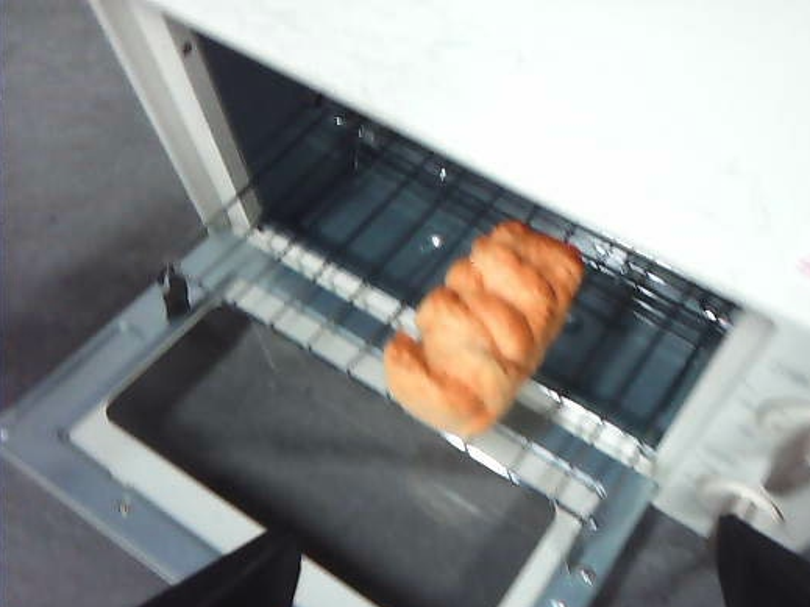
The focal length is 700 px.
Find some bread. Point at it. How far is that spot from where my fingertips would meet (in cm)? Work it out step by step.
Where the fingertips would meet: at (514, 541), depth ≈ 12.3 cm
Bread: at (487, 323), depth ≈ 29.5 cm
Ahead = object depth - fingertip depth = 29.5 - 12.3 = 17.2 cm
Right of the fingertips ≈ -1.0 cm
Down from the fingertips ≈ -5.0 cm
Straight-line distance = √(ahead² + right² + down²) = √(17.2² + (-1.0)² + (-5.0)²) = 17.9 cm
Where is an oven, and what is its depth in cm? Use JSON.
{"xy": [771, 354], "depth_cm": 22.3}
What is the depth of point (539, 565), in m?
0.336
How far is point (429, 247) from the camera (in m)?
0.442
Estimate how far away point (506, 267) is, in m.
0.305
